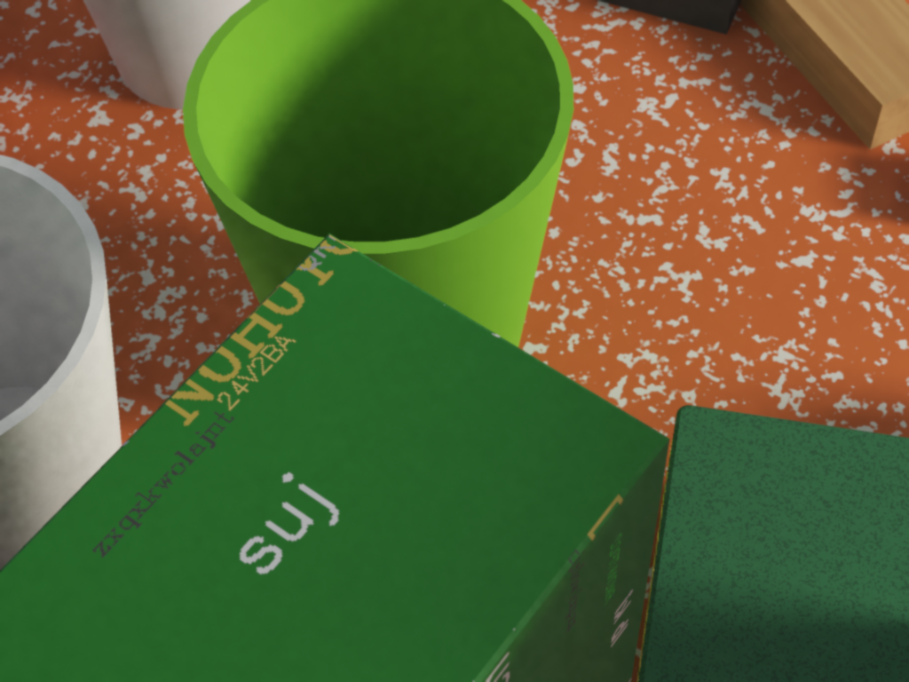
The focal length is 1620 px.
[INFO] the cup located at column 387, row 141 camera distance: 0.422 metres
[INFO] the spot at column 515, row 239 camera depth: 0.354 metres
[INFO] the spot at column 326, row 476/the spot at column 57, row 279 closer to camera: the spot at column 326, row 476
